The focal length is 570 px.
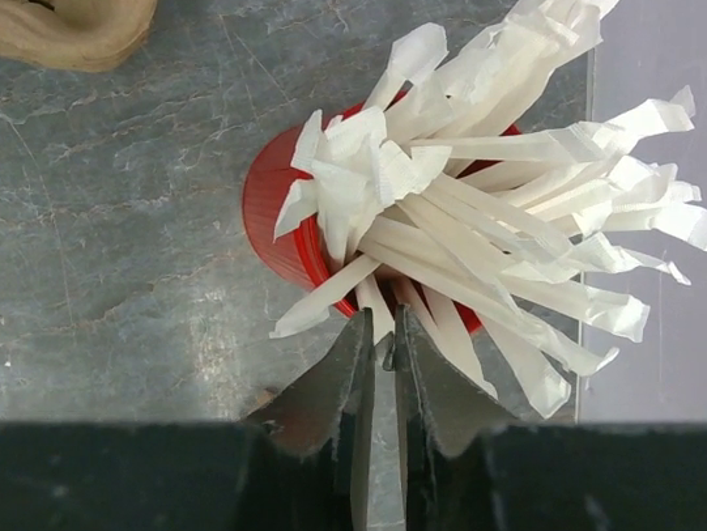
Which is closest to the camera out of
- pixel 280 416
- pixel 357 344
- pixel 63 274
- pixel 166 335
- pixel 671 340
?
pixel 280 416

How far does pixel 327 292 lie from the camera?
0.589 feet

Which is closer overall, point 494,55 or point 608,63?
point 494,55

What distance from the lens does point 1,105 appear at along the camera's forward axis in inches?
11.83

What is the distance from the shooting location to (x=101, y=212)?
322mm

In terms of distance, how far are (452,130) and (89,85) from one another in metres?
0.233

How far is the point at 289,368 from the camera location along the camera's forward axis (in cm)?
37.1

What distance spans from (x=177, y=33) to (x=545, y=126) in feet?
0.881

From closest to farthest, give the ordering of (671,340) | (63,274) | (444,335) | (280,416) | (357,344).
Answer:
(280,416)
(357,344)
(444,335)
(63,274)
(671,340)

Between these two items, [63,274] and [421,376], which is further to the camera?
[63,274]

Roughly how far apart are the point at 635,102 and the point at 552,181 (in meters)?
0.313

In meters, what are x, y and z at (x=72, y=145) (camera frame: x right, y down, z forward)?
(-0.151, -0.065, 0.313)

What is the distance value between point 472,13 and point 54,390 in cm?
35.3

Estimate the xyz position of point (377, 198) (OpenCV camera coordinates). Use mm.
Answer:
(6, -17, 139)

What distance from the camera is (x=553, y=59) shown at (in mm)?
160

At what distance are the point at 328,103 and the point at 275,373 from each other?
0.574 ft

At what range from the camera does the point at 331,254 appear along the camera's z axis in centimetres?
20.7

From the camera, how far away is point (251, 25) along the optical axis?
1.102 ft

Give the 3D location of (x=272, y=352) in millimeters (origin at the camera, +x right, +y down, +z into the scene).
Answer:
(-51, 55, 365)

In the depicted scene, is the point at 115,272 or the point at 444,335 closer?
the point at 444,335

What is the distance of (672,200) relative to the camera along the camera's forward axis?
0.189 m

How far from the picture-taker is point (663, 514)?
0.030m

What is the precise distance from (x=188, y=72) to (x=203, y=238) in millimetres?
96
